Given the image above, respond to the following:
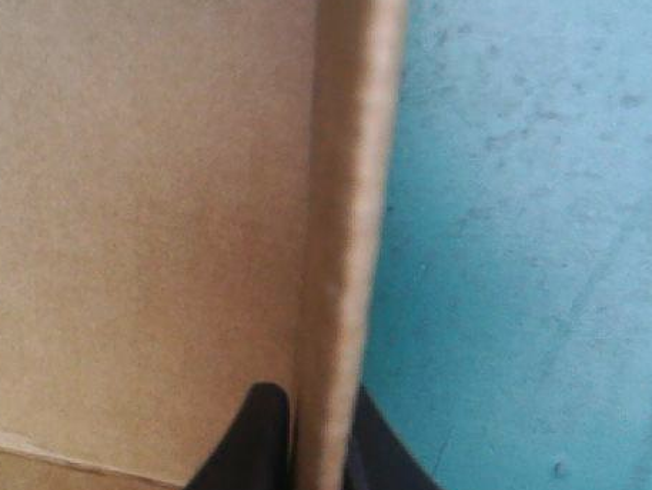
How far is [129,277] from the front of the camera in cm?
18.2

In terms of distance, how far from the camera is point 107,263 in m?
0.182

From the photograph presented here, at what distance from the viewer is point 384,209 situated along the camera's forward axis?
197 millimetres

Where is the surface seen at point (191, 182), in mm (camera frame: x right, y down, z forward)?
(-34, -16, 176)

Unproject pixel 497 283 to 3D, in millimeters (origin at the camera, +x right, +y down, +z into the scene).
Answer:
(47, 11, 196)

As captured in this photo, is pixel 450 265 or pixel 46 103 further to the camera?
pixel 450 265

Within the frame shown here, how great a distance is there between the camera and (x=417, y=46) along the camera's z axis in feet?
0.627

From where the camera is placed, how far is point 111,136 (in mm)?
174

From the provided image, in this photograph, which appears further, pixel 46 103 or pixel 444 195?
pixel 444 195

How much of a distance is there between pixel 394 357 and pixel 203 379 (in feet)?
0.179

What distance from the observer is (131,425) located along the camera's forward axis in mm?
193

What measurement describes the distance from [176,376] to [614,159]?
129 mm

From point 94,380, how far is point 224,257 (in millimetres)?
51

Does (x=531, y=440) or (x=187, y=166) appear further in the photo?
(x=531, y=440)

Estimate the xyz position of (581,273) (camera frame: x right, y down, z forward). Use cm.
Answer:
(6.9, 0.8, 19.3)

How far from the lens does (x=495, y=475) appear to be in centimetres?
20.3

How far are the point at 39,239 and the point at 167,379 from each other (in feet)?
0.164

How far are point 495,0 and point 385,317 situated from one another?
90 mm

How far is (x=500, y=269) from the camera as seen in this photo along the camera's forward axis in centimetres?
19.6

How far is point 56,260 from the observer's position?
18.2cm
